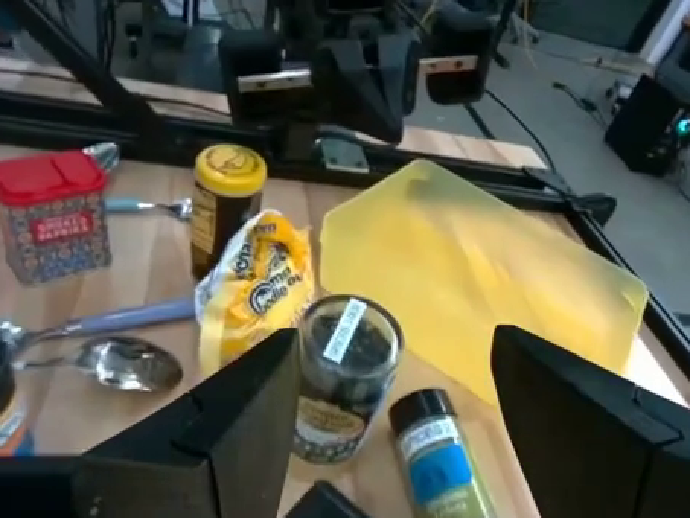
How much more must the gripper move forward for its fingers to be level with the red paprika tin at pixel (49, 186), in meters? Something like 0.226 meters.
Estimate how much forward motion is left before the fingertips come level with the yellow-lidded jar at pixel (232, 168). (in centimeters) About 25.0 centimeters along the axis.
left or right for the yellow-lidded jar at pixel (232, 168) left
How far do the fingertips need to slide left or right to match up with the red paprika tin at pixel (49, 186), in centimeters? Just about 21.5 centimeters left.
